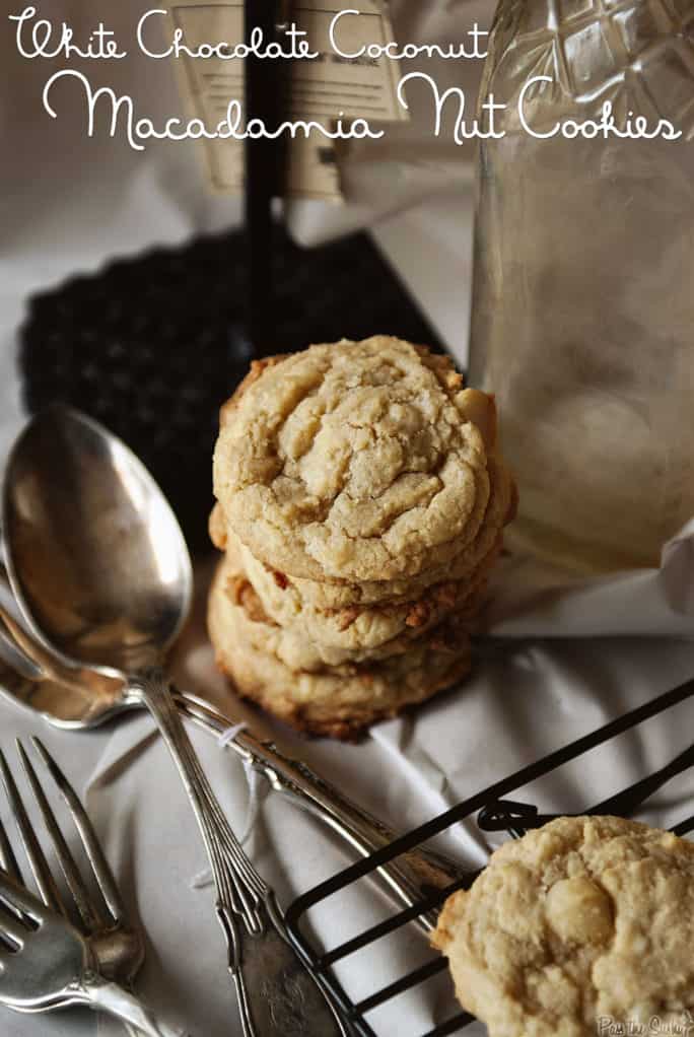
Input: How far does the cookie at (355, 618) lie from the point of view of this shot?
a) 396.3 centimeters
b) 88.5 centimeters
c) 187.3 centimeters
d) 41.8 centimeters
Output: d
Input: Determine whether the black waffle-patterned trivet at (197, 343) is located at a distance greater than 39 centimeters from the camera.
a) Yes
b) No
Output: a
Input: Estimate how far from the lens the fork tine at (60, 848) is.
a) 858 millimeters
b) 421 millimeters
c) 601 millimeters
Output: b
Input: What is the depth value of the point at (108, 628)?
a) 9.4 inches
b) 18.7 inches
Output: b
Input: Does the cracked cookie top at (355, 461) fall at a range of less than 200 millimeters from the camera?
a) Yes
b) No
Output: b
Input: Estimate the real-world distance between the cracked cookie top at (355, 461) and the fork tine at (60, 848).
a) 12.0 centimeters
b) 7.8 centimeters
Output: a
